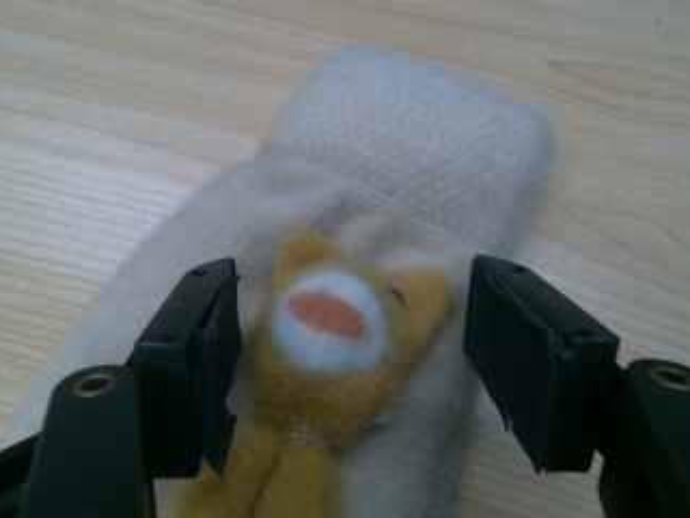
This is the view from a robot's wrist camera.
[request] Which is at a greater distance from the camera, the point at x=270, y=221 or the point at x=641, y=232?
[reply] the point at x=641, y=232
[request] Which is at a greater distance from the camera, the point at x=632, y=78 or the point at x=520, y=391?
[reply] the point at x=632, y=78
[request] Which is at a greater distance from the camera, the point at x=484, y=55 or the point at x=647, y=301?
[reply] the point at x=484, y=55
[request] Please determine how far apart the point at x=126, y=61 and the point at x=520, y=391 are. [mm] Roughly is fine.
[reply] around 157 mm
